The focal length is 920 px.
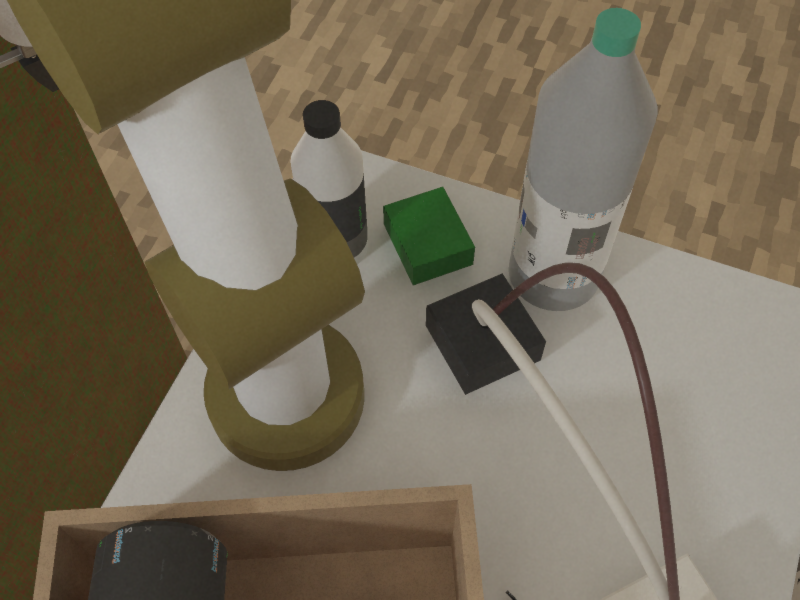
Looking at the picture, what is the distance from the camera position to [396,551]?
74.5cm

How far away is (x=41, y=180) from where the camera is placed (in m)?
1.12

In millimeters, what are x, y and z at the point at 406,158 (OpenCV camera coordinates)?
(14, -305, 1983)

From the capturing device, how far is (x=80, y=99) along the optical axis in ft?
1.52

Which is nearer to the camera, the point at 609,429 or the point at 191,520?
the point at 191,520

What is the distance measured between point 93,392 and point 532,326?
0.86 metres

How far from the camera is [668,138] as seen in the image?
2006mm

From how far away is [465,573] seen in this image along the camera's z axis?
2.035 feet

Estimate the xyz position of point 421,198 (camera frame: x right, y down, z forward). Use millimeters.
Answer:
(21, -98, 888)

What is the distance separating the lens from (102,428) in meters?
1.49

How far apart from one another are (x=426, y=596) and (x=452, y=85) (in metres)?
1.54

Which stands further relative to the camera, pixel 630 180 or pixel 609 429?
pixel 609 429

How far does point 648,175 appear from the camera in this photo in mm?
1955

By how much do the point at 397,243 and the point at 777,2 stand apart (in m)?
1.75

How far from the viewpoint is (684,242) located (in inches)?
73.53

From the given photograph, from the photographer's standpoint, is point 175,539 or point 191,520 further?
point 191,520

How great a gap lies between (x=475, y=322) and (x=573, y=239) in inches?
4.53
